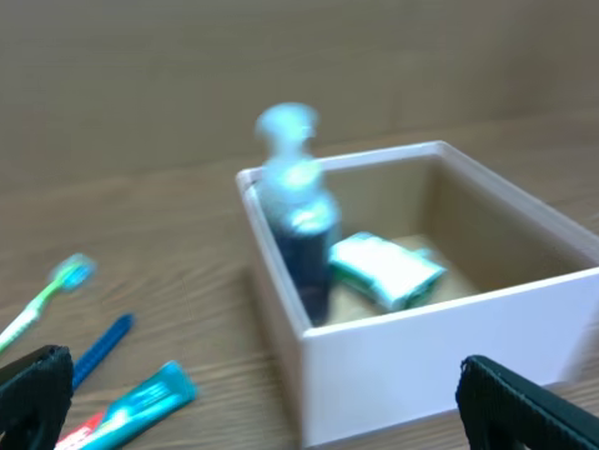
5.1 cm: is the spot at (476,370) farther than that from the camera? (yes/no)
yes
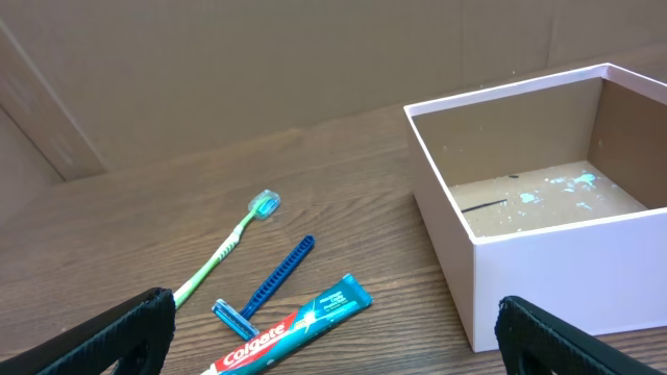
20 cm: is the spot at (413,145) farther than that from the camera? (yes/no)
yes
